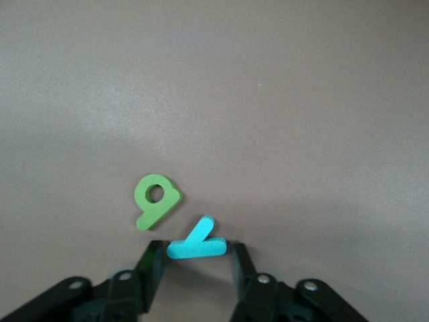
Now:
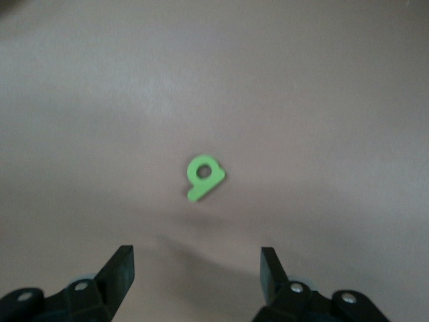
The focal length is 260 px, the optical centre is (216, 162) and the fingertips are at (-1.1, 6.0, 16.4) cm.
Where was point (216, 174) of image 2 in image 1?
[170, 196]
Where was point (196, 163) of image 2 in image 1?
[145, 184]
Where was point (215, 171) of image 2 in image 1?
[168, 193]
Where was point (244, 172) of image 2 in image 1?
[206, 192]
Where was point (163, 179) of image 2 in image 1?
[107, 205]
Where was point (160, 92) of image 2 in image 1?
[103, 103]
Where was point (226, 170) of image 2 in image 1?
[183, 191]
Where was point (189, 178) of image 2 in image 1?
[137, 203]
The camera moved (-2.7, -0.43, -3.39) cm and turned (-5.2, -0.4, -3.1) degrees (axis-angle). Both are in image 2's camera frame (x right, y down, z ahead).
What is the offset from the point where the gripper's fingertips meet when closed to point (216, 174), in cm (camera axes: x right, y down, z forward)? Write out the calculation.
In image 1: (170, 196)
Lens distortion: small
With the camera's turn undone = (170, 196) rotated by (5.2, 0.4, 3.1) degrees = (171, 170)
Parallax in x = 171 - 216 = -45 px
Pixels from centre = 171 - 216 = -45 px
Depth = (focal length × move right - pixels from centre × move ahead) / parallax = (260 × (-2.7) - (-45) × (-3.39)) / (-45) = (-702 - 152.55) / (-45) = -854.55 / (-45) = 19.0 cm
Right of the camera = (x - centre x) × depth / focal length = (216 - 216) × 19.0 / 260 = 0.0 cm
Down from the camera = (y - centre y) × depth / focal length = (174 - 162) × 19.0 / 260 = 0.9 cm
From the fingertips = (right, down, depth) - fingertips = (0.0, 0.9, 19.0) - (-1.1, 6.0, 16.4) = (1.1, -5.1, 2.6) cm
If I closed now, would that point be between the fingertips? no
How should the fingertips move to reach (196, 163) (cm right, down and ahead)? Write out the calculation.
In image 1: (145, 184)
Lens distortion: small
With the camera's turn undone = (145, 184) rotated by (5.2, 0.4, 3.1) degrees = (147, 157)
Parallax in x = 147 - 196 = -49 px
Pixels from centre = 147 - 216 = -69 px
Depth = (focal length × move right - pixels from centre × move ahead) / parallax = (260 × (-2.7) - (-69) × (-3.39)) / (-49) = (-702 - 233.91) / (-49) = -935.91 / (-49) = 19.1 cm
Right of the camera = (x - centre x) × depth / focal length = (196 - 216) × 19.1 / 260 = -1.5 cm
Down from the camera = (y - centre y) × depth / focal length = (163 - 162) × 19.1 / 260 = 0.1 cm
From the fingertips = (right, down, depth) - fingertips = (-1.5, 0.1, 19.1) - (-1.1, 6.0, 16.4) = (-0.4, -5.9, 2.7) cm
If I closed now, would that point be between the fingertips? no
